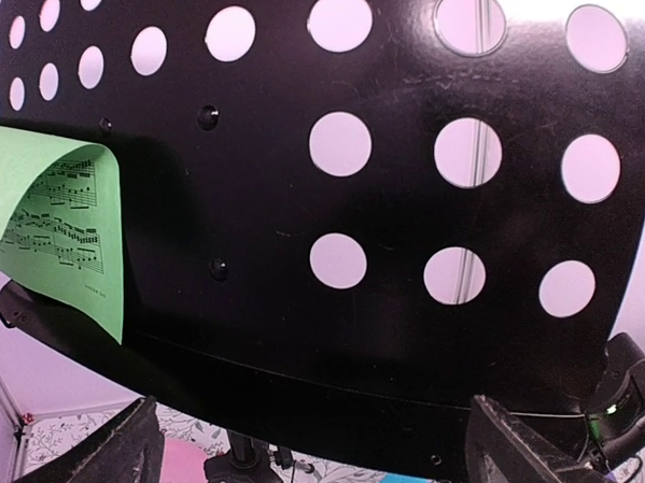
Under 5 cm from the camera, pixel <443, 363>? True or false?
False.
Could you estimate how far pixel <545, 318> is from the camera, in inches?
4.6 in.
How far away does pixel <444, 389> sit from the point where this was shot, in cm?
13.9 cm.
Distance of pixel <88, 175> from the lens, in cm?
16.4 cm.
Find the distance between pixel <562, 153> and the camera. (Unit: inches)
3.8 in.
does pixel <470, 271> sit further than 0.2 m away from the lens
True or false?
False.
